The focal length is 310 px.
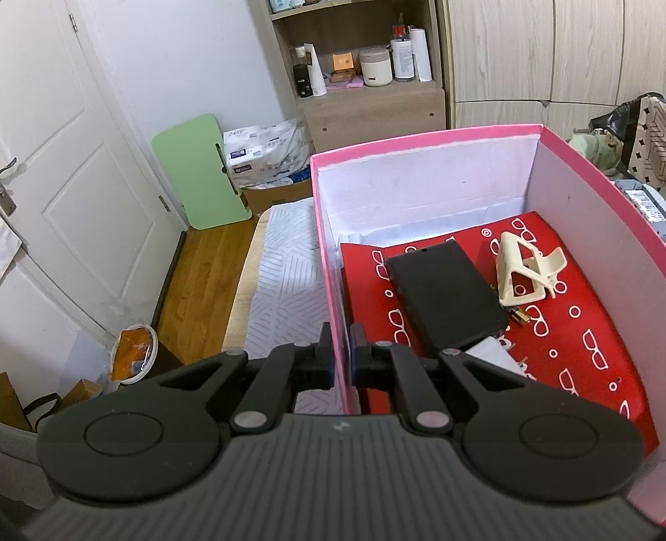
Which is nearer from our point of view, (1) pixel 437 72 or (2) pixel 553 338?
(2) pixel 553 338

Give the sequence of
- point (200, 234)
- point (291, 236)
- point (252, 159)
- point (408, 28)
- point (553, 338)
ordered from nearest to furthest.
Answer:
point (553, 338)
point (291, 236)
point (408, 28)
point (252, 159)
point (200, 234)

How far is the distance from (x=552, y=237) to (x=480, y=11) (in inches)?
31.72

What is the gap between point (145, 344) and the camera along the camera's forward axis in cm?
83.8

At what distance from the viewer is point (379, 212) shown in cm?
26.2

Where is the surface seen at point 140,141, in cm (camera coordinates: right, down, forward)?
(-96.8, -56.9, 120.9)

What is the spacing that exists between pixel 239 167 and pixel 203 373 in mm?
1170

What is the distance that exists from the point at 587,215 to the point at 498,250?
0.082 m

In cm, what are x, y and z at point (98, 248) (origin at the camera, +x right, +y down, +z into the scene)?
(-93.6, -3.7, 94.1)

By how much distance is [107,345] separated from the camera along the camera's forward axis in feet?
2.947

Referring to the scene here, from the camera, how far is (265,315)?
0.264m

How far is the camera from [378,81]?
87.7 cm

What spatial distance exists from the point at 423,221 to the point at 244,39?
3.811 feet

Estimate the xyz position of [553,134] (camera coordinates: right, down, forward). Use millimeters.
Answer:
(178, -103, 198)

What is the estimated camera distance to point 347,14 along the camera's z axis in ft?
2.835

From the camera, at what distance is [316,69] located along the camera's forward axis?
858 mm

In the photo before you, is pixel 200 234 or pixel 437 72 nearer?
pixel 437 72

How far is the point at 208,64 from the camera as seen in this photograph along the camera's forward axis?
1020 millimetres

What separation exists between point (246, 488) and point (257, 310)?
23.6 cm

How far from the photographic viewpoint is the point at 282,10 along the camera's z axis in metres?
0.685

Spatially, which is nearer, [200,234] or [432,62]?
[432,62]

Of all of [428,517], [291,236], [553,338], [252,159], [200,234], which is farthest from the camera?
[200,234]

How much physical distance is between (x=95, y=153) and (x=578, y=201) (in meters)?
1.459
